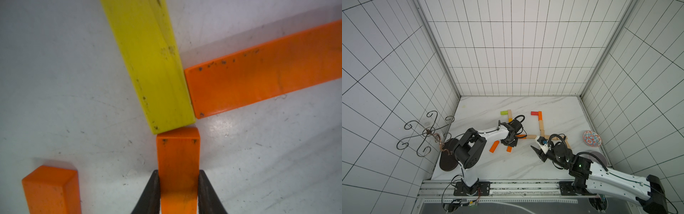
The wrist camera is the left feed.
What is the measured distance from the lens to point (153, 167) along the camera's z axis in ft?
0.323

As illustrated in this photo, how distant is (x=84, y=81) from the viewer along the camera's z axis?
76 mm

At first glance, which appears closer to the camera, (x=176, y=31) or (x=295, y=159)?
(x=176, y=31)

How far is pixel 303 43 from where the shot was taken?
0.201ft

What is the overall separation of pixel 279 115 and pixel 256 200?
0.080 metres

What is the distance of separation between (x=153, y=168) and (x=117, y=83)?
6.7 centimetres

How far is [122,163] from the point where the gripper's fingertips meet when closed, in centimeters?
4.5

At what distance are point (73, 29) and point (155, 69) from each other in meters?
0.053

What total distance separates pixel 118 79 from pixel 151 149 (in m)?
0.053

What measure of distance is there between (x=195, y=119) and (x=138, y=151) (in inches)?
2.06

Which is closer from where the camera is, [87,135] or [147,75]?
[147,75]

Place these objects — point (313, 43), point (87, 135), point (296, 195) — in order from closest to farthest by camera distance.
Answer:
point (313, 43) < point (87, 135) < point (296, 195)

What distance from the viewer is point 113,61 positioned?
0.239 ft

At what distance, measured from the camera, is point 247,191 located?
4.29 inches

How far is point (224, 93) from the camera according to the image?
6.7 cm

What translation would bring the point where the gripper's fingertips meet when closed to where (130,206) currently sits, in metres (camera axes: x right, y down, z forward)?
(-0.044, 0.037, 0.017)

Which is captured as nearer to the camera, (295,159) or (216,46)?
(216,46)

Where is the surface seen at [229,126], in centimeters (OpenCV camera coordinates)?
(3.8, 1.3, 8.8)

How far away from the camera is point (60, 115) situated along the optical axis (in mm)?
83

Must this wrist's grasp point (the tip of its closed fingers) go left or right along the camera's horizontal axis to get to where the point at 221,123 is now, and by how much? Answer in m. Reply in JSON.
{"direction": "right", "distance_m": 0.032}

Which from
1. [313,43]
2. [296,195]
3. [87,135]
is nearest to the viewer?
[313,43]

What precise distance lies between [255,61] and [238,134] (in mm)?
50

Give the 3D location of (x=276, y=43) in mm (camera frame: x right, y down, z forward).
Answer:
(50, -30, 61)

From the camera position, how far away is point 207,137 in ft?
0.297

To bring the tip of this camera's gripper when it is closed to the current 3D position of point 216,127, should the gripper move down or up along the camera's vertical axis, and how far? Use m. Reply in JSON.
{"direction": "up", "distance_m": 0.037}

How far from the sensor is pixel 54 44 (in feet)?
0.228

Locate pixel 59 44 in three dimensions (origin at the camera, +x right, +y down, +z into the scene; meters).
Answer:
(-0.068, -0.034, 0.069)
